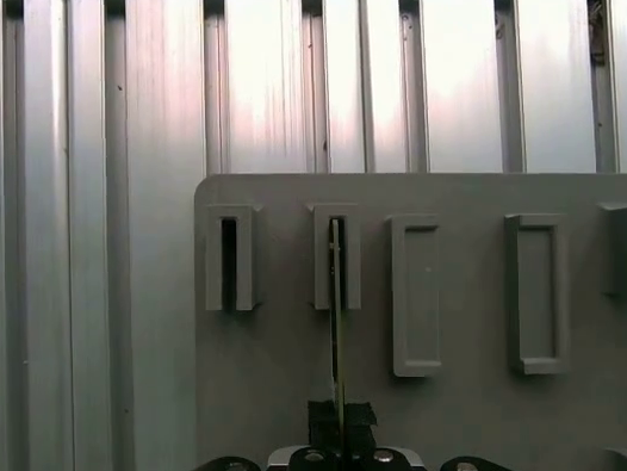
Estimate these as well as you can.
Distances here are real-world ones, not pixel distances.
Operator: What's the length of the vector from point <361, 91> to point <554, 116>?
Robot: 3.2 inches
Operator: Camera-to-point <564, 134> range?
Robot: 7.6 inches
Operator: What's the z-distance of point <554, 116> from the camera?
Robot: 7.6 inches
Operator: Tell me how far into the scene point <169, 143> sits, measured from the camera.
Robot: 7.4 inches
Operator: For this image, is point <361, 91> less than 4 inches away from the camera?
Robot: No
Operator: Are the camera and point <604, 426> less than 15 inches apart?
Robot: Yes
